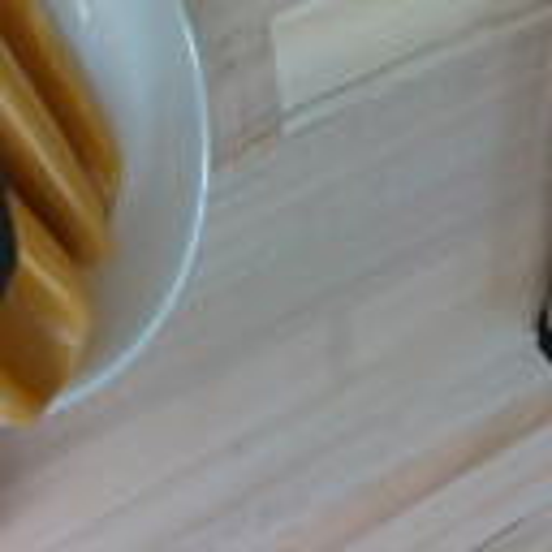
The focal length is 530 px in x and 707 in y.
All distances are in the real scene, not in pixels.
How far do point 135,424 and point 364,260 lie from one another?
0.12 m

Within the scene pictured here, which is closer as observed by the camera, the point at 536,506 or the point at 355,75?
the point at 355,75

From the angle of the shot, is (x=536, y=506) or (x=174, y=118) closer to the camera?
(x=174, y=118)

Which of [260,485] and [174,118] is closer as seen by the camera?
[174,118]

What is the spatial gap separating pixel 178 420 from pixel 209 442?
0.068 ft

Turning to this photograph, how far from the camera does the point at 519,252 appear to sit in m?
0.28

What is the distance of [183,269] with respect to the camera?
15.0 centimetres

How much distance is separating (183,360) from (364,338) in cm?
9.1

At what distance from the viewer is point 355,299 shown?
25.3 cm

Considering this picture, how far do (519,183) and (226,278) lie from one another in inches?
5.70

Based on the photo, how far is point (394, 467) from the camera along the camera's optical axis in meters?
0.32

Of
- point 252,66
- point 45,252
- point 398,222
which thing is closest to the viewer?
point 45,252

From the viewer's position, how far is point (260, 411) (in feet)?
0.87

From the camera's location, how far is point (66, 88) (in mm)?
155

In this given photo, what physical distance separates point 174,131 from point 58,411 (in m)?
0.12

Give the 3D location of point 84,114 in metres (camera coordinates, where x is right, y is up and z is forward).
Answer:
(-0.057, 0.036, 0.159)

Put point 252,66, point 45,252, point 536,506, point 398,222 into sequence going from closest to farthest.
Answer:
point 45,252, point 252,66, point 398,222, point 536,506

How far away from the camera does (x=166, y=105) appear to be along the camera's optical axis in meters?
0.15

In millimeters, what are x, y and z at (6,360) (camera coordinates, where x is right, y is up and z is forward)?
(-69, -16, 138)

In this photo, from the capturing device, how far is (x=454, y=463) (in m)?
0.34

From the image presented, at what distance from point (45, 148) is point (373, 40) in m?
0.12

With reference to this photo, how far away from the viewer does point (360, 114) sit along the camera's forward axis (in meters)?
0.21

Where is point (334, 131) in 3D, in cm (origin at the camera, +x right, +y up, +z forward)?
(2.3, 4.2, 21.1)
